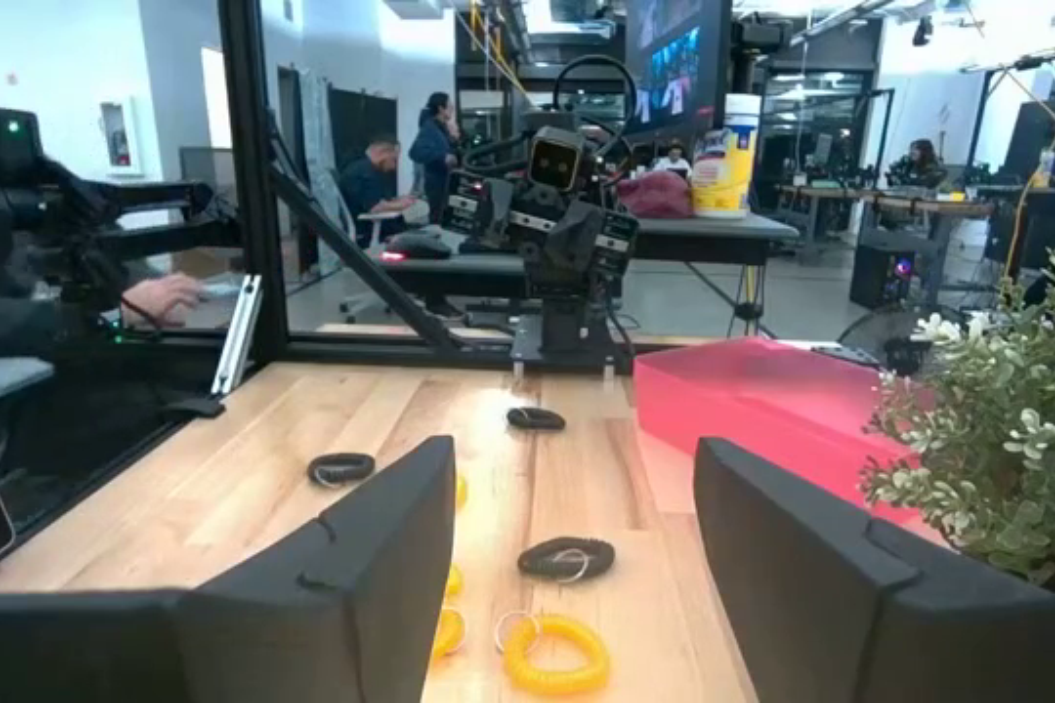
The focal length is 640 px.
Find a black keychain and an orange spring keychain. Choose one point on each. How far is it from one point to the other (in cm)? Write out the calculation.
Black keychain: at (569, 559), depth ≈ 40.7 cm
Orange spring keychain: at (520, 641), depth ≈ 34.0 cm
Offset across the image ≈ 3.9 cm
Depth offset = 40.7 - 34.0 = 6.7 cm
Straight-line distance = √(offset across the image² + depth offset²) = √(3.9² + 6.7²) = 7.8 cm
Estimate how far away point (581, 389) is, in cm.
71.2
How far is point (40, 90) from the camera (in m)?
4.280
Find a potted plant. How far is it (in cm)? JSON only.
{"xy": [1020, 418], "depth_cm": 24.6}
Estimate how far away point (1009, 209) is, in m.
3.877
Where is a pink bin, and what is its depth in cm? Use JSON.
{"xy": [764, 393], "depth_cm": 69.9}
